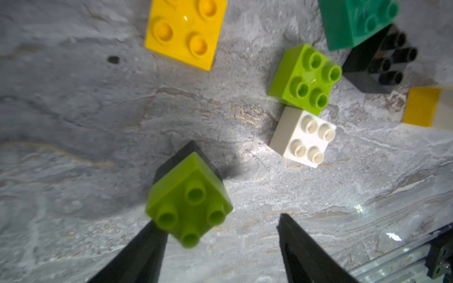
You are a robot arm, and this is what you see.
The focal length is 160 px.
### Moving from the yellow brick at 184,25 to the lime brick at 307,75, does the horizontal pixel coordinate increase?
yes

### In standard pixel coordinates, does the yellow brick at 184,25 have a larger x-coordinate than the lime brick at 307,75?
no

